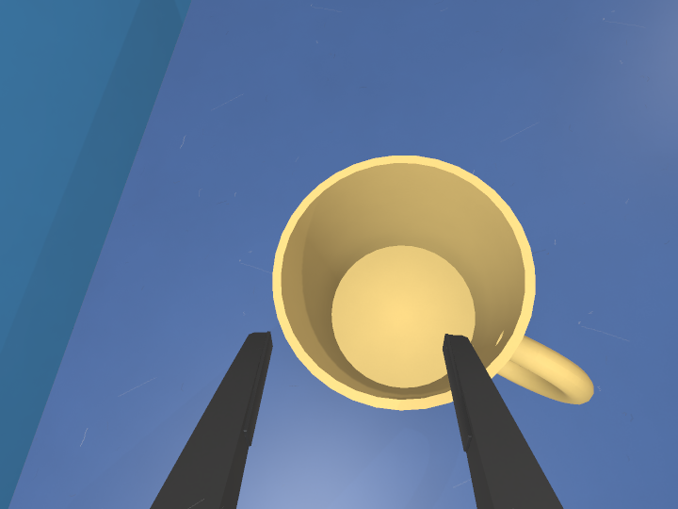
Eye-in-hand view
Query: Relative to the camera, is the spot at x=346, y=153 nearer than the spot at x=318, y=488?
Result: No.
Query: The mug @ x=411, y=286 is how far from the camera?
Result: 236 mm.
Query: How much is the distance from the spot at x=108, y=243 to the mug @ x=411, y=286?
Result: 199 mm.
Query: How far is the spot at x=108, y=243 from where the picture was taken?
Result: 278 mm.
